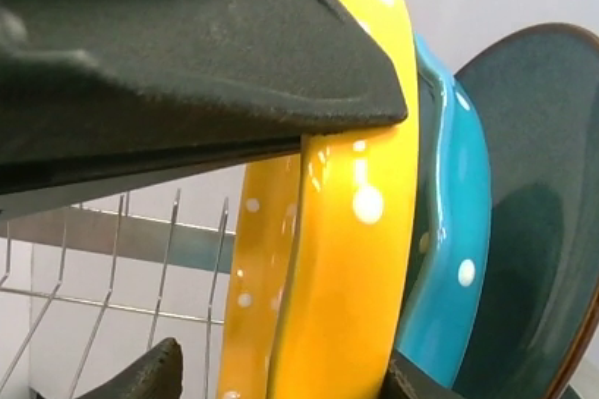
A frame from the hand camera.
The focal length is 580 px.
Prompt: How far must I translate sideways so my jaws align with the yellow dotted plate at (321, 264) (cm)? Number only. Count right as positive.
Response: +0.9

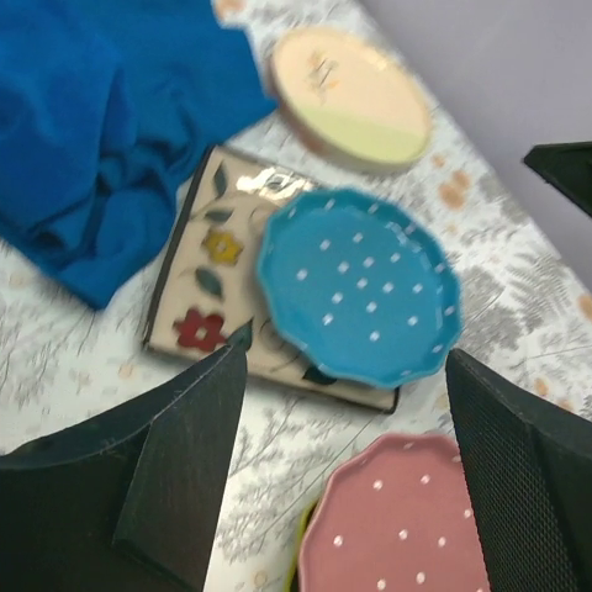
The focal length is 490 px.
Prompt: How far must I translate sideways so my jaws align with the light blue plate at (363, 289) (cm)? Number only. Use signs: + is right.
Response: +1.5

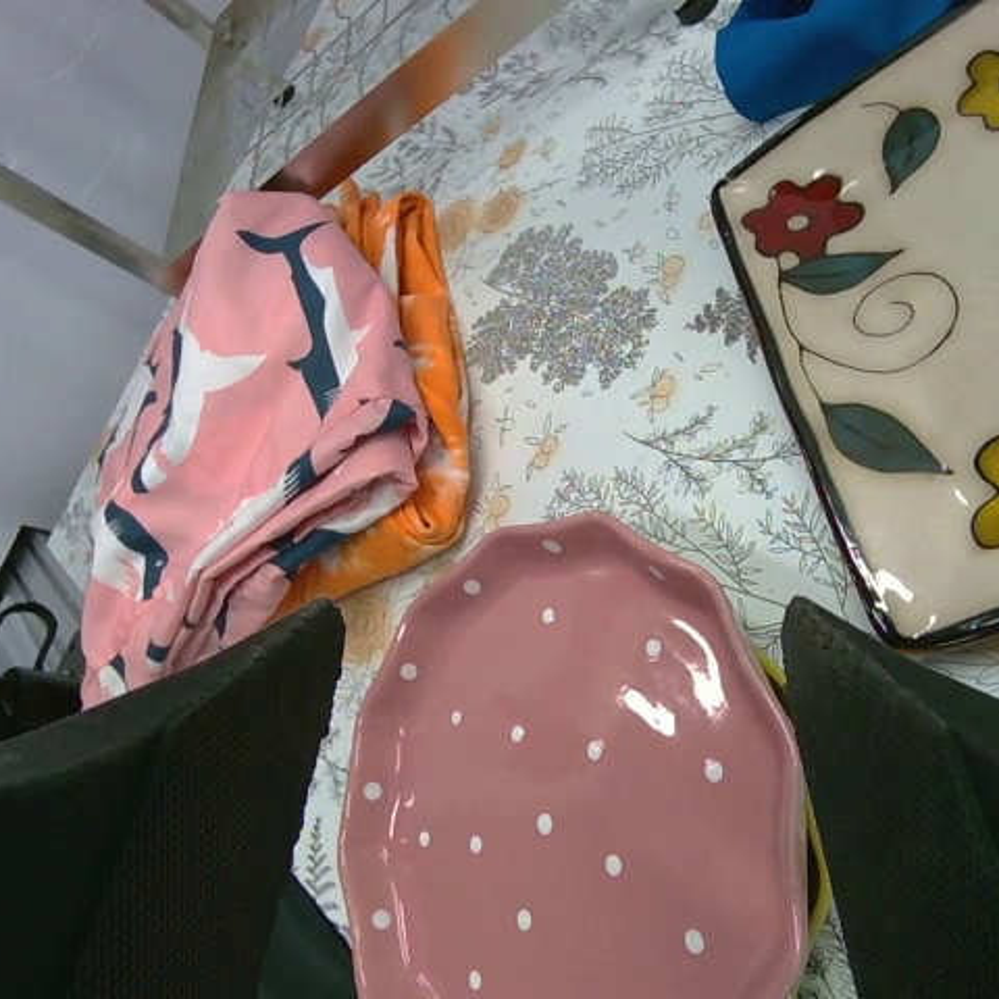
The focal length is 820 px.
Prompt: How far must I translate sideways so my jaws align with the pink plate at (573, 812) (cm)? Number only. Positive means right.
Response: +0.3

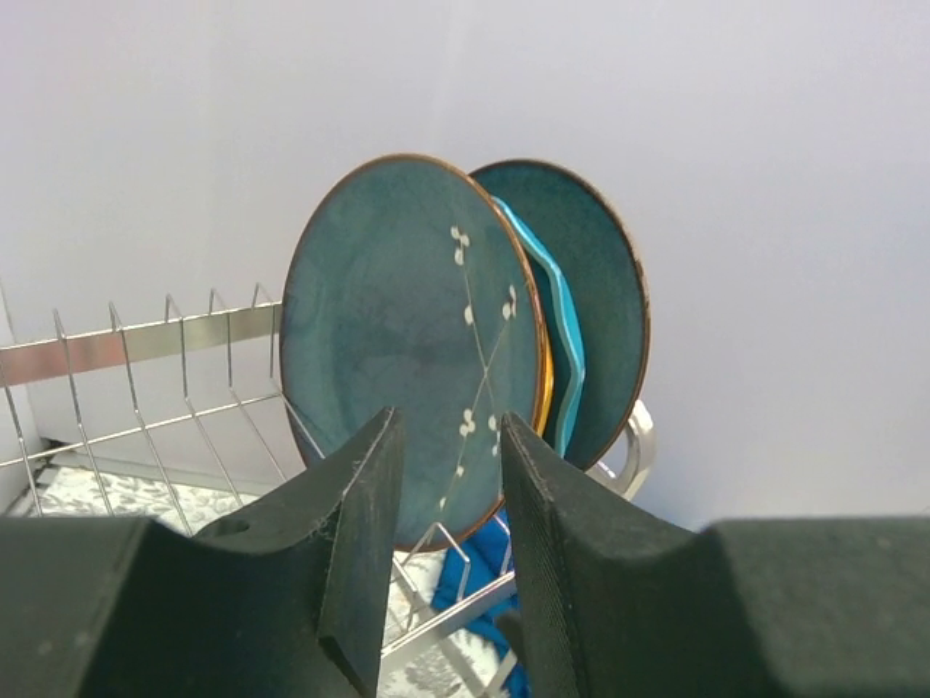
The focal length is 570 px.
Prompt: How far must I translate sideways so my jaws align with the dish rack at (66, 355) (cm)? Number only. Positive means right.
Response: -22.7

